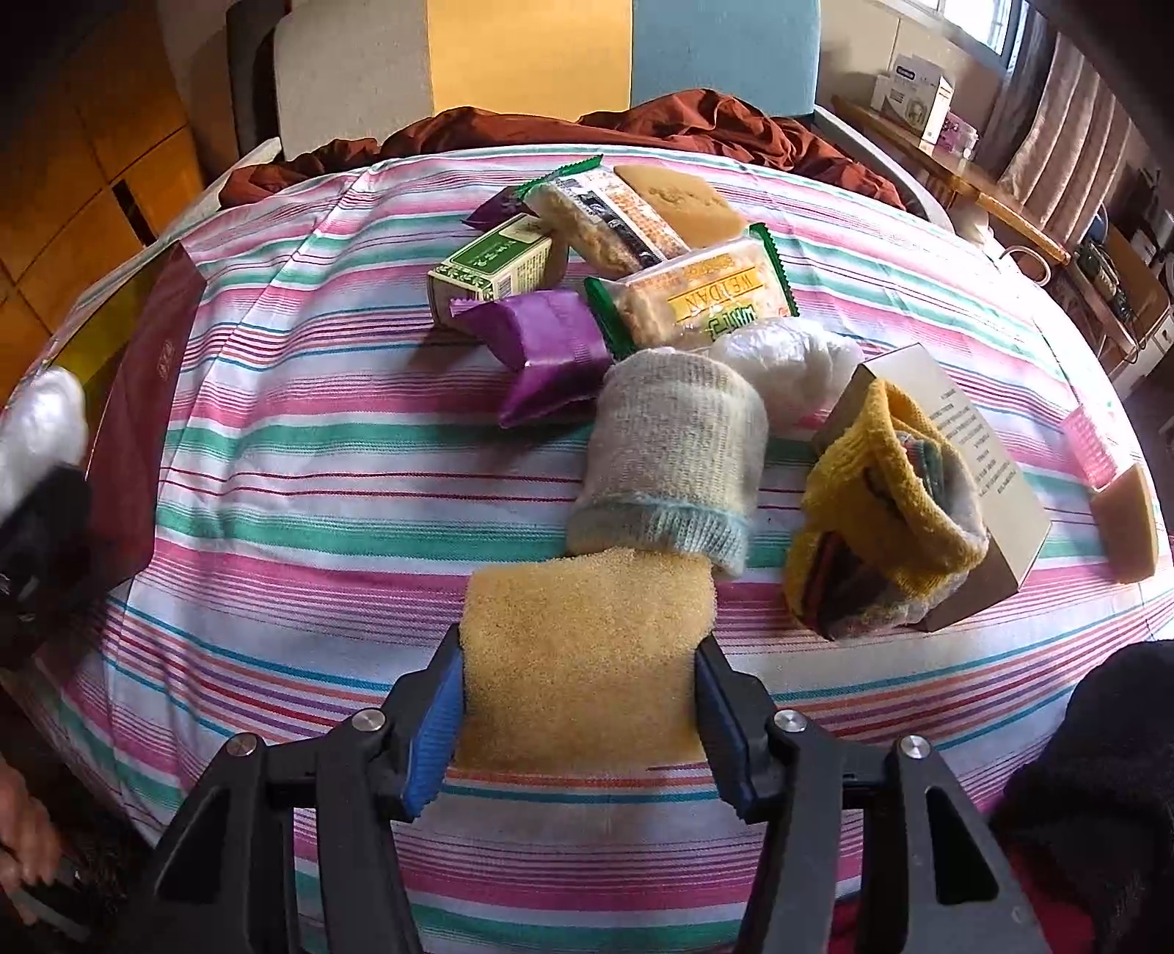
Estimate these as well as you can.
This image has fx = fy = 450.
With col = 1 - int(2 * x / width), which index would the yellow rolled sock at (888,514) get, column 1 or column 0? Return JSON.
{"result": "column 0"}
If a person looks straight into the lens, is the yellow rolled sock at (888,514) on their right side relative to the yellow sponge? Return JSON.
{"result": "no"}
